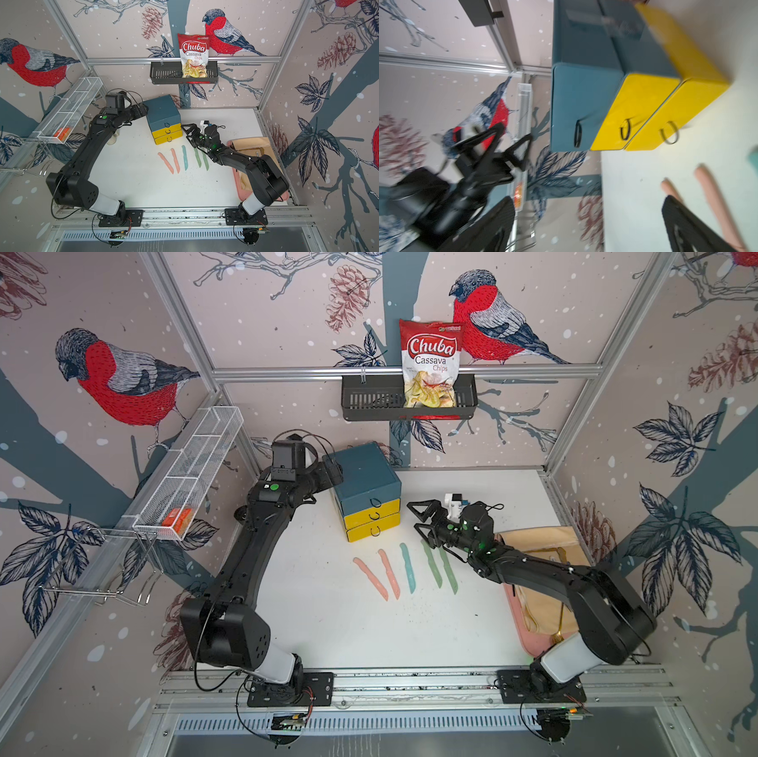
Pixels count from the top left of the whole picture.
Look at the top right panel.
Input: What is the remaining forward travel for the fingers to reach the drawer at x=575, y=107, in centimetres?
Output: Around 10.9 cm to go.
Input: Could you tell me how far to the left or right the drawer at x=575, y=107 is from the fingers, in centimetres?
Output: Maybe 1.4 cm to the left.
